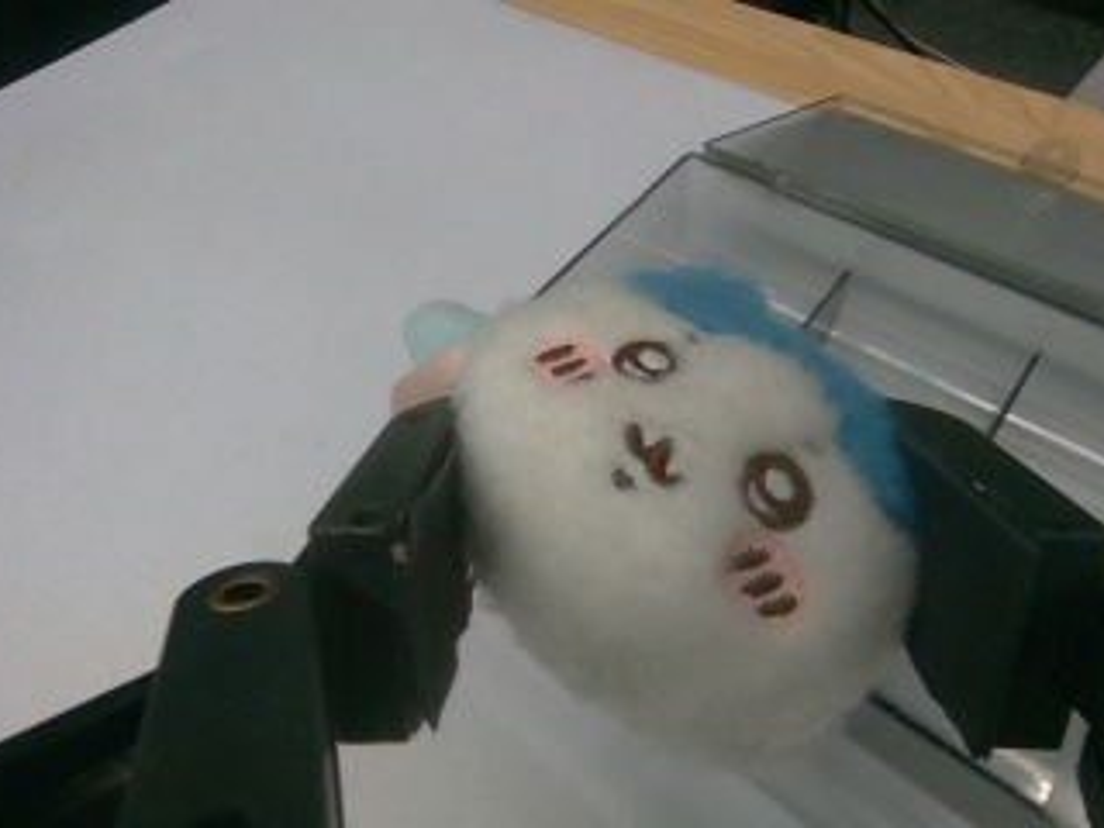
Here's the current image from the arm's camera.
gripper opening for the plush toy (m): 0.045
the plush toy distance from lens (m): 0.069
